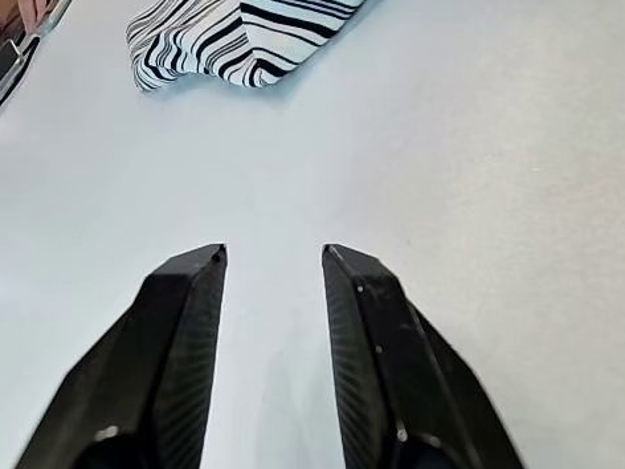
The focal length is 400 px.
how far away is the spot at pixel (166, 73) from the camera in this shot 10.3 inches
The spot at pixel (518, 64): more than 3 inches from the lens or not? Yes
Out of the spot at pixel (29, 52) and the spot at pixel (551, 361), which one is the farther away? The spot at pixel (29, 52)
